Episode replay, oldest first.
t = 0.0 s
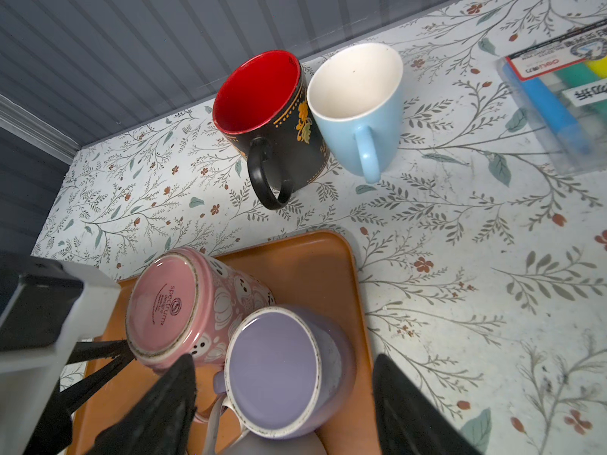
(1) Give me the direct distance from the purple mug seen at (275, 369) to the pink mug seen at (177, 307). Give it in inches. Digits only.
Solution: 3.3
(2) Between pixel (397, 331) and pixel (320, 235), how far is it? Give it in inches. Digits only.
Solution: 4.5
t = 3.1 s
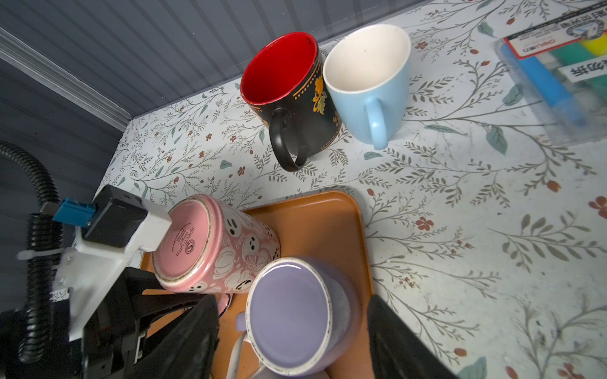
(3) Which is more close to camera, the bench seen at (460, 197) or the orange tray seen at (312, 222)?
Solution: bench
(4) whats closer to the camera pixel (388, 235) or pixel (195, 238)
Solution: pixel (195, 238)
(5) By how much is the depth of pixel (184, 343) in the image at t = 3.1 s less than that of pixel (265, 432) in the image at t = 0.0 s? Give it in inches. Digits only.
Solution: 3.7
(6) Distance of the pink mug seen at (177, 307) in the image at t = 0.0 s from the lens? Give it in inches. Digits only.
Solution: 7.3
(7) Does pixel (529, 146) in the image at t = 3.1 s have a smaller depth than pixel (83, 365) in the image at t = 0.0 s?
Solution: Yes.
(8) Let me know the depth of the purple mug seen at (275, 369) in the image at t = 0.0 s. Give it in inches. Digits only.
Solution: 6.8
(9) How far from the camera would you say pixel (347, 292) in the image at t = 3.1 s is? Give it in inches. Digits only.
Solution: 7.4
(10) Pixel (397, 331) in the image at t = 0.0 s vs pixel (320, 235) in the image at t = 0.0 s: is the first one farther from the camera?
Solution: No.
